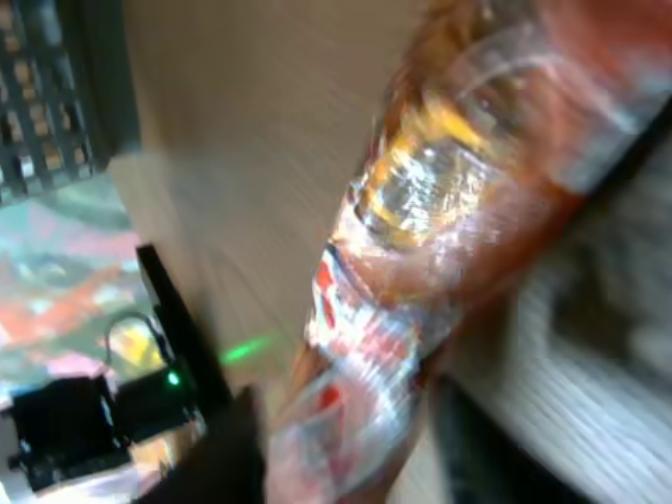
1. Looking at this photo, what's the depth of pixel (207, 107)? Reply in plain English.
From the lens, pixel (207, 107) is about 24 centimetres away.
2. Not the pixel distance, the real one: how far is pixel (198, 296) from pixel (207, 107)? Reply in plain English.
Measured point to point, pixel (198, 296) and pixel (207, 107) are 21 centimetres apart.
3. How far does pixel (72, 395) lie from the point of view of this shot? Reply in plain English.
The z-distance from the camera to pixel (72, 395) is 42 centimetres.
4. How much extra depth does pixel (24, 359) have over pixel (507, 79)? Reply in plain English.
With pixel (507, 79) set to zero depth, pixel (24, 359) sits at 100 centimetres.
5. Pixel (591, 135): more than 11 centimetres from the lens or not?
no
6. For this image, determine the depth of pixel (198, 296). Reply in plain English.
The z-distance from the camera to pixel (198, 296) is 40 centimetres.
